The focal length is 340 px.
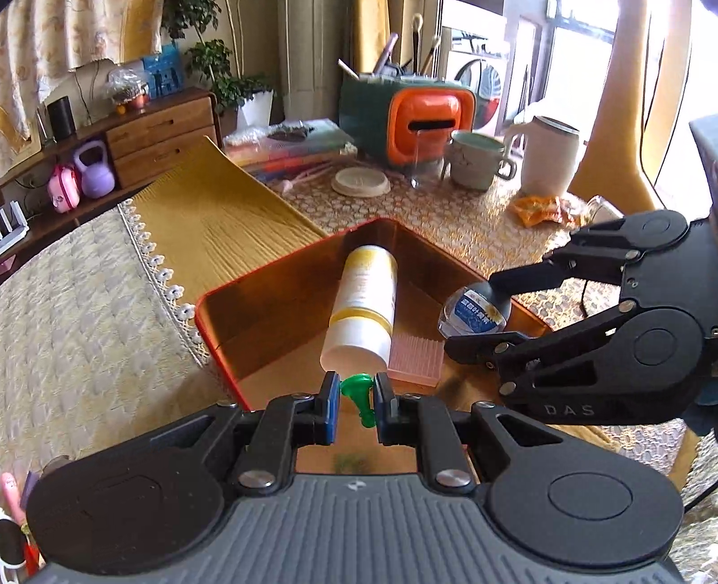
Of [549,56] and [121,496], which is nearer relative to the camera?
[121,496]

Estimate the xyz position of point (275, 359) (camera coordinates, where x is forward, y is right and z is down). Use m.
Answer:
(0.252, -0.062, 0.046)

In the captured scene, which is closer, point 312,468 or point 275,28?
point 312,468

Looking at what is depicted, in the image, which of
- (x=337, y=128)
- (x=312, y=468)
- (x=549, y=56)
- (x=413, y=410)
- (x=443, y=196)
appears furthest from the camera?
(x=549, y=56)

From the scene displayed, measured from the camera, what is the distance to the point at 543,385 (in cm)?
11.4

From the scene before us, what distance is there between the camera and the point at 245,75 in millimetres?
1349

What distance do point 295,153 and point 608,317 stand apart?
0.467m

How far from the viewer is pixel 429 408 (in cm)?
9.9

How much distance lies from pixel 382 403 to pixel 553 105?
2.969m

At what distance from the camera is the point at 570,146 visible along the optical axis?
0.383m

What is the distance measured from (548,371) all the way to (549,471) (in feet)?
0.227

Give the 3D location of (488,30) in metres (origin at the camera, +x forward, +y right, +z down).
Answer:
(1.400, 0.788, -1.589)

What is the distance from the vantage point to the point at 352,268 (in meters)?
0.256

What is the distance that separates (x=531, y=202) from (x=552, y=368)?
399 mm

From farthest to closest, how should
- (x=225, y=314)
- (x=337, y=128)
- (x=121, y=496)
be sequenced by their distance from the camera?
(x=337, y=128)
(x=225, y=314)
(x=121, y=496)

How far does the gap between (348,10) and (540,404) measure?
1.667 meters

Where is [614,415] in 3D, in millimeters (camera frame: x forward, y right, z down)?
(87, 91, 41)

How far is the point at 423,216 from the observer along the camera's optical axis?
0.415 metres

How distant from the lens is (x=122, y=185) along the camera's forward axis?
119.1 cm

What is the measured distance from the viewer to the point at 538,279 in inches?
7.23

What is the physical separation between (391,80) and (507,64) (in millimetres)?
2012

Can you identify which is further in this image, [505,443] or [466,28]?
[466,28]

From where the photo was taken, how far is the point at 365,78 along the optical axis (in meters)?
0.427
